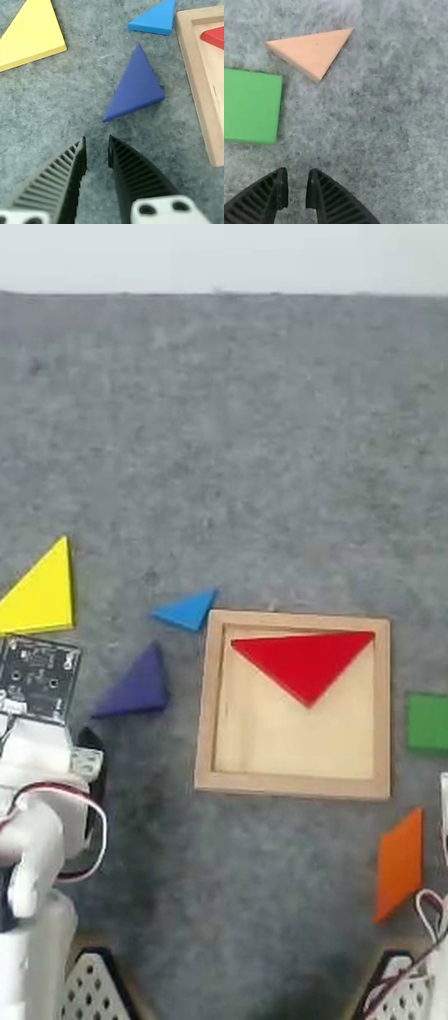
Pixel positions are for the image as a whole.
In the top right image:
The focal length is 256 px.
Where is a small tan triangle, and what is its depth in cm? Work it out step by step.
Pixel: (313, 49)
Edges: (309, 34), (316, 82)
Apparent size = sqrt((316 - 309)**2 + (82 - 34)**2) = 49 px
Actual size ~ 2.4 cm
Depth = focal length * actual size / apparent size = 256 * 2.4 / 49 = 12.5 cm
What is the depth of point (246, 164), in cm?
12.9
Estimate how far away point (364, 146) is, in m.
0.137
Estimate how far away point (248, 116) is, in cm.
12.2
